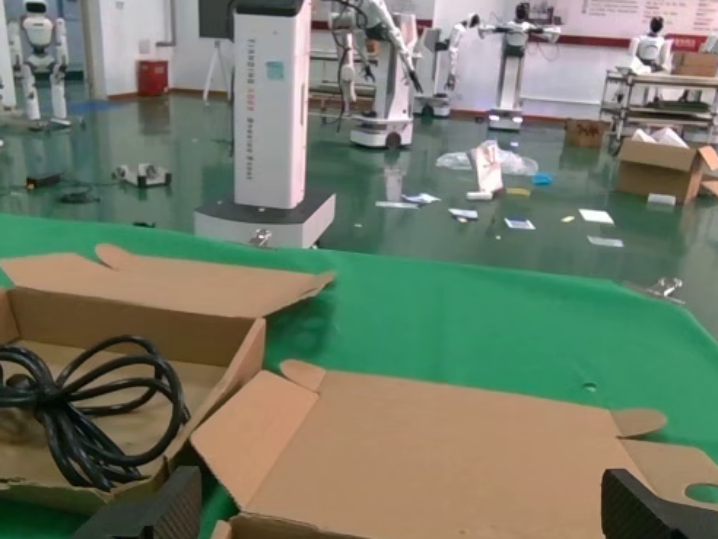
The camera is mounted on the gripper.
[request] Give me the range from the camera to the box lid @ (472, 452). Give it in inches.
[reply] approximately 15.4 inches
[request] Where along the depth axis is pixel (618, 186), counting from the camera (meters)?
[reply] approximately 4.724 meters
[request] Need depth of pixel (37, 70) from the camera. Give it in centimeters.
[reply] approximately 555.1 centimeters
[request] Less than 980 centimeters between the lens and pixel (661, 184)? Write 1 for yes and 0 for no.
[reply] 1
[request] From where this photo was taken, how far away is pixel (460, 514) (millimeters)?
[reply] approximately 314 millimeters
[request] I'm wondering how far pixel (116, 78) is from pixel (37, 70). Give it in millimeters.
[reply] approximately 1249 millimeters
